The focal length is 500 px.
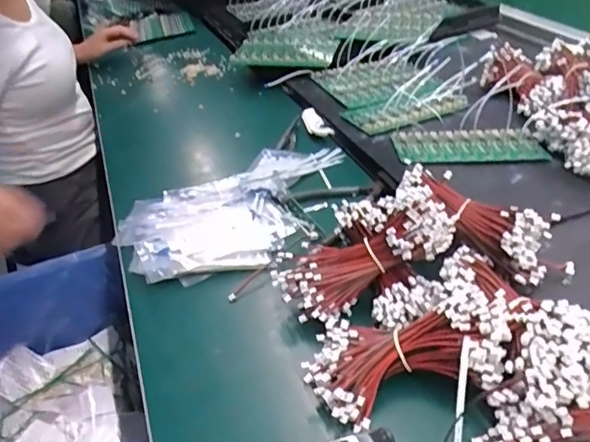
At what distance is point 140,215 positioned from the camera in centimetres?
64.8

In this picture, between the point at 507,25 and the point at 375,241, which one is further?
the point at 507,25

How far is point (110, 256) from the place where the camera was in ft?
2.754

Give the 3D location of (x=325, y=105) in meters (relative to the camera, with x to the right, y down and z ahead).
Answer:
(0.050, -0.191, 0.830)

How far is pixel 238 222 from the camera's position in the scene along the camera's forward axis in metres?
0.614

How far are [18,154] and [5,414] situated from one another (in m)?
0.427

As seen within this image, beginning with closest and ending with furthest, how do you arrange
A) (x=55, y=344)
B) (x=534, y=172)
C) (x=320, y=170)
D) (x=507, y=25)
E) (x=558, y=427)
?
(x=558, y=427) < (x=534, y=172) < (x=320, y=170) < (x=55, y=344) < (x=507, y=25)

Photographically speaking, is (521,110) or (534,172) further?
(521,110)

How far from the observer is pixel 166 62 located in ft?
3.610

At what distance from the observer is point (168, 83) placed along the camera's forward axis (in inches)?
40.35

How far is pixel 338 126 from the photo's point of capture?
0.776m

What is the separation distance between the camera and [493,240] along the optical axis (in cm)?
50.2

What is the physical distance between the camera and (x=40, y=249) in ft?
3.213

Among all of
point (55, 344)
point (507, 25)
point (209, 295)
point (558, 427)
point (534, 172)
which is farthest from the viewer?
point (507, 25)

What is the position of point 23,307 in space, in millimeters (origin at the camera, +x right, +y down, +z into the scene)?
(-432, 138, 805)

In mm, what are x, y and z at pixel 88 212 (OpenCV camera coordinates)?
(-390, -16, 955)

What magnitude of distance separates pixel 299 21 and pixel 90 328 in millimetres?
753

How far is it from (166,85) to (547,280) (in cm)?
78.9

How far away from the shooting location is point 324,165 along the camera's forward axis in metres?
0.723

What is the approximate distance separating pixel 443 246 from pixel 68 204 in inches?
28.37

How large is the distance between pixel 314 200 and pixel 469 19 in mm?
694

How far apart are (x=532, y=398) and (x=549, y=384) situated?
1.7cm

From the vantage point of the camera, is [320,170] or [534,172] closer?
[534,172]
